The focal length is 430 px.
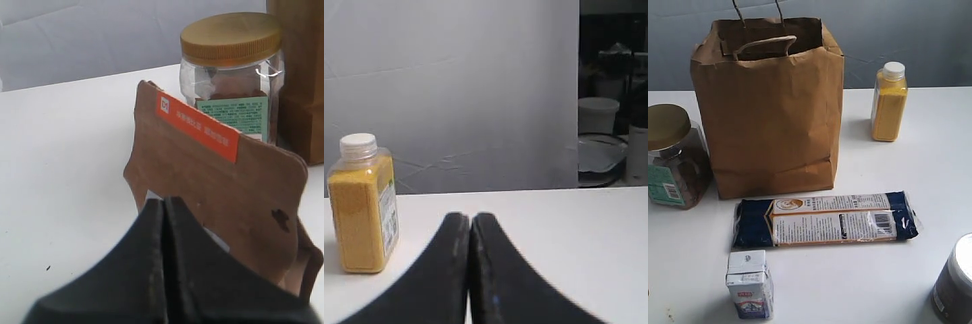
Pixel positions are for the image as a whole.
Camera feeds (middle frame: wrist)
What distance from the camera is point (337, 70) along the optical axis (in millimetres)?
848

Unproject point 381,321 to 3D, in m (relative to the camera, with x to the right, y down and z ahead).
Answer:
(-0.015, 0.023, 0.064)

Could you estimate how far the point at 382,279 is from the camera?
501 mm

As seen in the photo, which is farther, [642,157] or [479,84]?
[642,157]

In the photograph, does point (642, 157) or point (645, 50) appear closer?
point (642, 157)

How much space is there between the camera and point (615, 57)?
12.778ft

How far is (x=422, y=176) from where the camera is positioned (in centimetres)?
94.6

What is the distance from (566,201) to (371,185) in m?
0.33

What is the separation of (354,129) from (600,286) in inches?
24.01

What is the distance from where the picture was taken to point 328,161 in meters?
0.92

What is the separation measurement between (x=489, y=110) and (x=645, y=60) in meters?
3.43

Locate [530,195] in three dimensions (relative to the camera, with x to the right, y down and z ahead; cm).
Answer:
(7.0, 5.4, 69.1)

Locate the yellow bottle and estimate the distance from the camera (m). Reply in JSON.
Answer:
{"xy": [362, 206], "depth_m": 0.473}

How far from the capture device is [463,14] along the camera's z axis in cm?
81.5

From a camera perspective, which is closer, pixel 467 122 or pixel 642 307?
pixel 642 307

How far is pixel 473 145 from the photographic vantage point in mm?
920

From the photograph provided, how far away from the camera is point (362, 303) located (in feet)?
1.52

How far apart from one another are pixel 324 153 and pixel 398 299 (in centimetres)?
90.7
